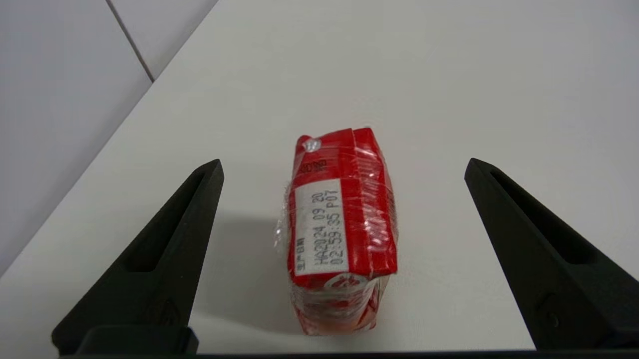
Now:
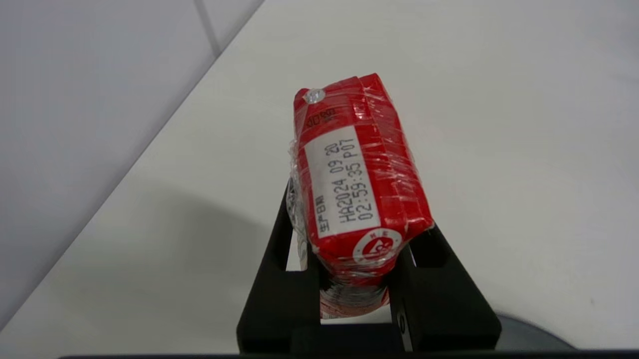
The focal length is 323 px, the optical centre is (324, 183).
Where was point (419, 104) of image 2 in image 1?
[431, 117]
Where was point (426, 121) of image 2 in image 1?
[448, 138]
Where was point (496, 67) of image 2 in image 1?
[510, 58]
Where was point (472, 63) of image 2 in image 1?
[478, 57]
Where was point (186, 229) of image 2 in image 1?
out of view
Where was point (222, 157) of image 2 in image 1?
hidden
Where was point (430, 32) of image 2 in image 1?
[416, 30]
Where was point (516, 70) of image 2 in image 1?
[535, 58]
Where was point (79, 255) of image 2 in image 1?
out of view
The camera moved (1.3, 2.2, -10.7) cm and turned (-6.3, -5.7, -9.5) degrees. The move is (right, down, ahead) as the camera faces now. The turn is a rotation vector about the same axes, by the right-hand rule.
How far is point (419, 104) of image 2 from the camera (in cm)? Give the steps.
Same point in image 1: (431, 117)
Lens distortion: small
With the camera's turn undone = (431, 117) rotated by (6.3, 5.7, 9.5) degrees = (485, 98)
Parallax in x = 485 − 419 = 66 px
Pixels from centre = 485 − 324 = 161 px
Depth = (focal length × move right − pixels from centre × move ahead) / parallax = (323 × 1.3 − 161 × (-10.7)) / 66 = (419.9 − (-1722.7)) / 66 = 2142.6 / 66 = 32.5 cm
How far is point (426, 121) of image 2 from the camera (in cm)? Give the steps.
Same point in image 1: (448, 138)
Lens distortion: small
With the camera's turn undone = (448, 138) rotated by (6.3, 5.7, 9.5) degrees = (498, 124)
Parallax in x = 498 − 426 = 72 px
Pixels from centre = 498 − 324 = 174 px
Depth = (focal length × move right − pixels from centre × move ahead) / parallax = (323 × 1.3 − 174 × (-10.7)) / 72 = (419.9 − (-1861.8)) / 72 = 2281.7 / 72 = 31.7 cm
